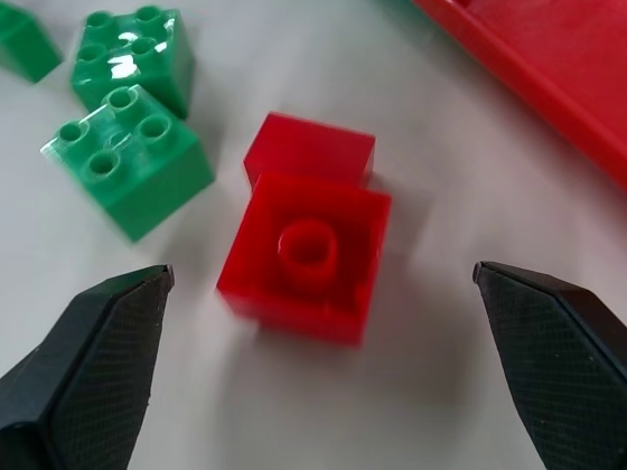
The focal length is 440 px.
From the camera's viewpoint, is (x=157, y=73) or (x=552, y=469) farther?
(x=157, y=73)

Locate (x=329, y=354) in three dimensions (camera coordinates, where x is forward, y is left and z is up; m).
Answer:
(0.109, -0.004, -0.030)

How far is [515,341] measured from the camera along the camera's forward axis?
0.279ft

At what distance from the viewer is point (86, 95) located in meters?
0.138

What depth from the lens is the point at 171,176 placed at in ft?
0.405

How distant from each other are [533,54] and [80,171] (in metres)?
0.123

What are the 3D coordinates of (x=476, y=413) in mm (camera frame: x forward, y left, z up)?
(98, -36, -40)

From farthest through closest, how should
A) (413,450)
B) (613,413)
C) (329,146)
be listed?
(329,146), (413,450), (613,413)

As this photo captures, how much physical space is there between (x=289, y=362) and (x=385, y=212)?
4.4cm

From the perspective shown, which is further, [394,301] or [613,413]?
[394,301]

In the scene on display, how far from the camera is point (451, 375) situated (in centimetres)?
10.4

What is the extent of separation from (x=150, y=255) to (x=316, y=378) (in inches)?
2.40

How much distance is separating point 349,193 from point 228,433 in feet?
0.208

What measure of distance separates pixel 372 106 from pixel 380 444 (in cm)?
10.3

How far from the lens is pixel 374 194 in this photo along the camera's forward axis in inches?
4.11

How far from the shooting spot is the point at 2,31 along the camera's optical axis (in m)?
0.150

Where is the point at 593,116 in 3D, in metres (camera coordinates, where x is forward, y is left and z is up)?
(0.107, -0.067, 0.028)

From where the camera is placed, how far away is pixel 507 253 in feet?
0.392

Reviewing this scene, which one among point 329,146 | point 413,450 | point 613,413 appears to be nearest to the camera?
point 613,413

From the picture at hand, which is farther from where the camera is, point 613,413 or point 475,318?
point 475,318

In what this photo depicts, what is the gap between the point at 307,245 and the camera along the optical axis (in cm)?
10.6

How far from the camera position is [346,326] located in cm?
9.8

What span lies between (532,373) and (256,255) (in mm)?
63
